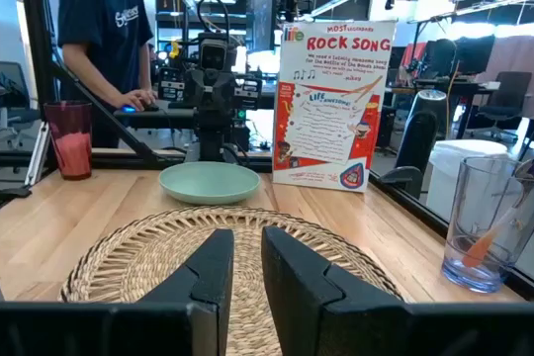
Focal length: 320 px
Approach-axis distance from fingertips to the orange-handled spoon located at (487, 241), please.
212 millimetres

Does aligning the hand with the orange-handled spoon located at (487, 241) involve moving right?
yes

